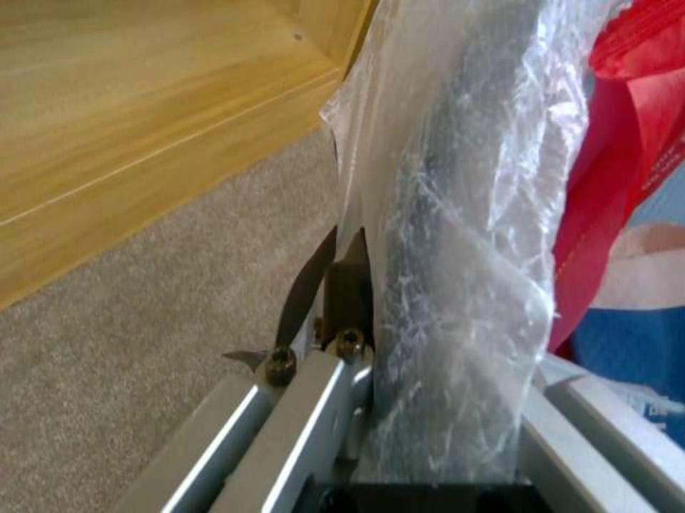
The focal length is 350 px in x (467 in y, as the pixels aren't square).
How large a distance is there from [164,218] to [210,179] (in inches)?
2.79

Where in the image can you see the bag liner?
[457, 286]

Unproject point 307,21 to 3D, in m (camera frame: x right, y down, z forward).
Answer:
(-0.055, -0.303, 0.589)

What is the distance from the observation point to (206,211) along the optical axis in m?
0.469

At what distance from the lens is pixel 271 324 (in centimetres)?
44.1

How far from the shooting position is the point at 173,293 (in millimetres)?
408

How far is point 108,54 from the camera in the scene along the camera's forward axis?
0.411 metres

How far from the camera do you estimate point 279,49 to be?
0.539 meters

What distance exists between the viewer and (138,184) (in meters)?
0.392

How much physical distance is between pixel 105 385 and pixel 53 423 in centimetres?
4.5

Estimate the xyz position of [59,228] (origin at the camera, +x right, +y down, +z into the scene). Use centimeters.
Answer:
(-27.6, -2.2, 34.1)

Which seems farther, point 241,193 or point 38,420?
point 241,193

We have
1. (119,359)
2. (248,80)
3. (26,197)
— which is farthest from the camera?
(248,80)

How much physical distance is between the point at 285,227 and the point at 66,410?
29.3 centimetres

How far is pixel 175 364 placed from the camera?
37.7 cm

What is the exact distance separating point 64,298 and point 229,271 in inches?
6.73

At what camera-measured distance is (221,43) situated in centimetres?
49.5

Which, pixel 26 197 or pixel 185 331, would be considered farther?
pixel 185 331
